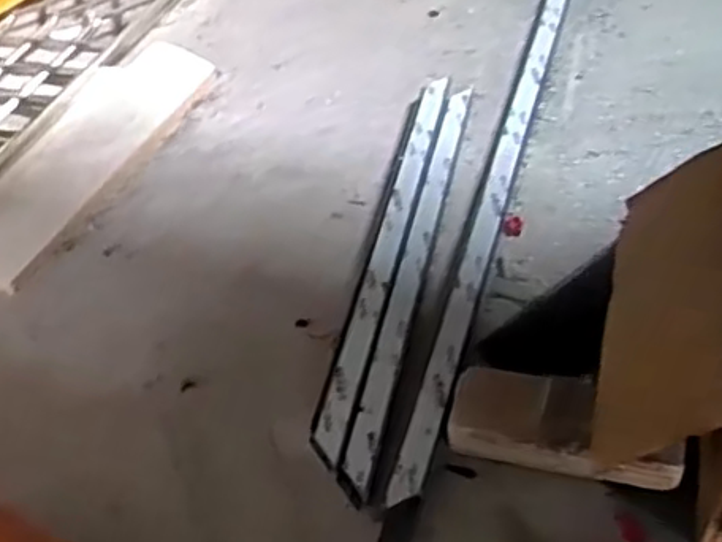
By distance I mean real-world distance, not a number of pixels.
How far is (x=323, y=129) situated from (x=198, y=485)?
576 millimetres

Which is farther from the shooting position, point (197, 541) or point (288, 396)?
point (288, 396)

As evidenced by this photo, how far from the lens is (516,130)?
44.90 inches

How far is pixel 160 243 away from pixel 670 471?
0.630m

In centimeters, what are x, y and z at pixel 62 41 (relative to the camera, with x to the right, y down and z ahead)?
(-48.7, -37.3, 146.0)

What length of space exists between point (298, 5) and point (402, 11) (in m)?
0.186

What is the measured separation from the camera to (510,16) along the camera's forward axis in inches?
54.22

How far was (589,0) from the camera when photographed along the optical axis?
1.407 meters

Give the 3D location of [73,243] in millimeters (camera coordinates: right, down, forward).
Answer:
(-349, -34, 1091)

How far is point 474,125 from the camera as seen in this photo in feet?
3.902

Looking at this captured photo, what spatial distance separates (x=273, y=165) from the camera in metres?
1.182

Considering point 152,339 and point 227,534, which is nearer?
point 227,534

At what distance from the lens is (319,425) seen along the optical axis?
33.48 inches

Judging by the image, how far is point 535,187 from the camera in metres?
1.109

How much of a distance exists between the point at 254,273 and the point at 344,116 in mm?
324

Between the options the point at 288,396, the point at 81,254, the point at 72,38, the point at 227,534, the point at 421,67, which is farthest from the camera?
the point at 72,38

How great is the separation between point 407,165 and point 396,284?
0.688 ft

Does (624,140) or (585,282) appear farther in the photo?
(624,140)

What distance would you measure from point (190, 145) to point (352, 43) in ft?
1.107

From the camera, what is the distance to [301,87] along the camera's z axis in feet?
4.301

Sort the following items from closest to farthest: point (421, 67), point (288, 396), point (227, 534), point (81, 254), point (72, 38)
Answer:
point (227, 534), point (288, 396), point (81, 254), point (421, 67), point (72, 38)

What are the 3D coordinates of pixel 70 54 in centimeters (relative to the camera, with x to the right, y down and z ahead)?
(-46.0, -34.3, 142.0)

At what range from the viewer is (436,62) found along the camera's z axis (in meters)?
1.318
